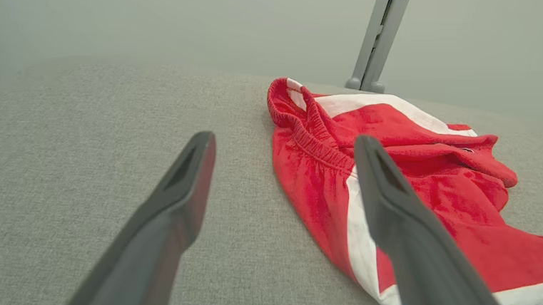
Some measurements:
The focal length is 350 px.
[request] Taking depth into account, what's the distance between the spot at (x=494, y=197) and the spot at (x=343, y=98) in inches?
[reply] 7.3
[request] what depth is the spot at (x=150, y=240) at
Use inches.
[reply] 2.8
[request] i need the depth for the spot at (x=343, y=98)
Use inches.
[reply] 16.2
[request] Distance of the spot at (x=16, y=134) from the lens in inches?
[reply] 13.2
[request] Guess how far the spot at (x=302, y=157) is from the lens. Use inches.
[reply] 12.9
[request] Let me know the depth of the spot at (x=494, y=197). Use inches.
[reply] 12.7
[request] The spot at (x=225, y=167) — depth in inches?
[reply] 13.2
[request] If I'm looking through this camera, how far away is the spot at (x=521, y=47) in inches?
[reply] 34.9
